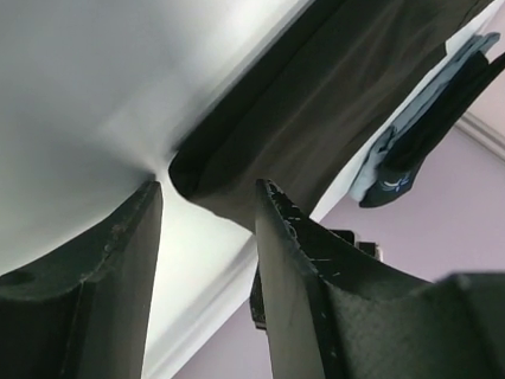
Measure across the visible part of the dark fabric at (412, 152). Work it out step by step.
Physical span ≈ 27.9 cm
Edge pixels: (369, 207), (487, 60)
Apparent span = √((487 − 369)² + (207 − 60)²) = 189 px
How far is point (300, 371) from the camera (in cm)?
7.6
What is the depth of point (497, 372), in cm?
3.1
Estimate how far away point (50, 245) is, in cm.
13.3
